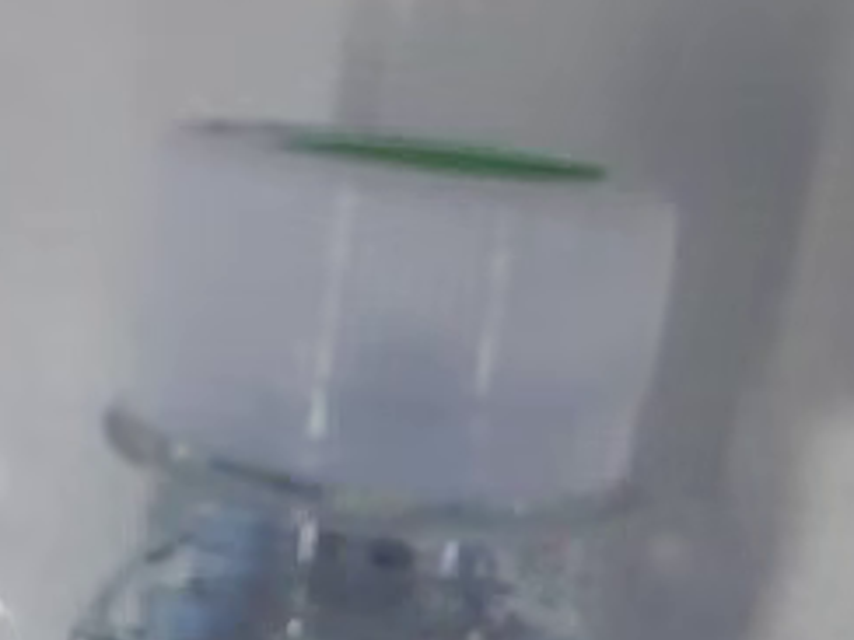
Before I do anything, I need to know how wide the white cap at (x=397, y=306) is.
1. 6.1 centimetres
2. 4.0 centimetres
2
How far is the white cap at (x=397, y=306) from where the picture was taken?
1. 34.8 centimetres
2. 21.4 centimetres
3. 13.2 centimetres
3
